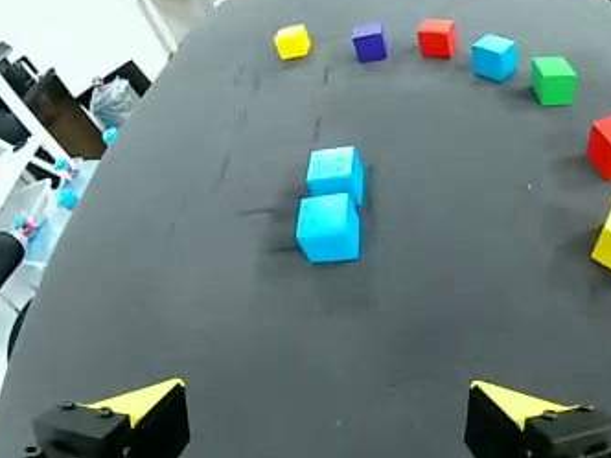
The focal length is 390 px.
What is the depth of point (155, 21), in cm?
237.5
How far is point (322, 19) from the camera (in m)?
0.470
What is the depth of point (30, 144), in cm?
117.6
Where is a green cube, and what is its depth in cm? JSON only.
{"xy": [554, 80], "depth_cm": 24.2}
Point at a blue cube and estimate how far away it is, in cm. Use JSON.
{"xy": [330, 223], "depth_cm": 22.1}
